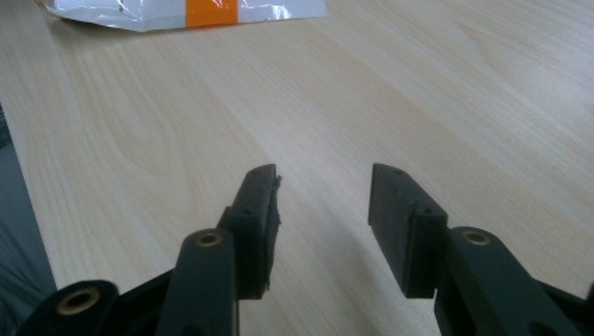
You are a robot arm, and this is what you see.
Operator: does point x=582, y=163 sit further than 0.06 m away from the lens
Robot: yes
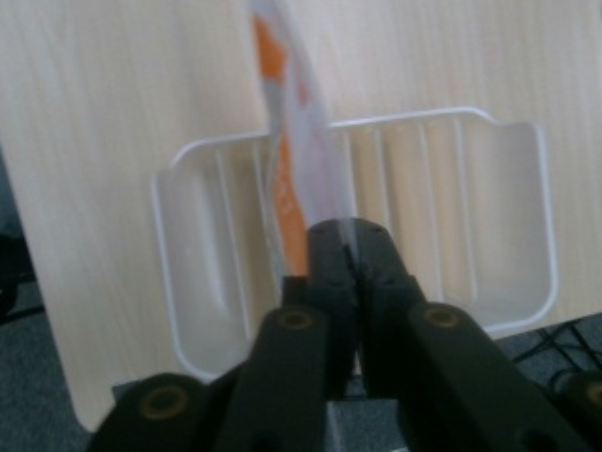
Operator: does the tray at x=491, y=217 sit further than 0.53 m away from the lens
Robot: no
